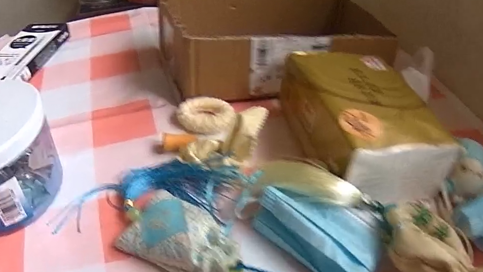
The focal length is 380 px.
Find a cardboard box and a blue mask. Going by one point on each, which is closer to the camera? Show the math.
Cardboard box: at (226, 43), depth ~ 29.7 cm
Blue mask: at (336, 240), depth ~ 21.4 cm
Comparison: 21.4 < 29.7
Closer: blue mask
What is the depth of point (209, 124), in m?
0.31
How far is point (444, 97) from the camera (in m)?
0.39
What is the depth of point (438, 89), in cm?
40.4
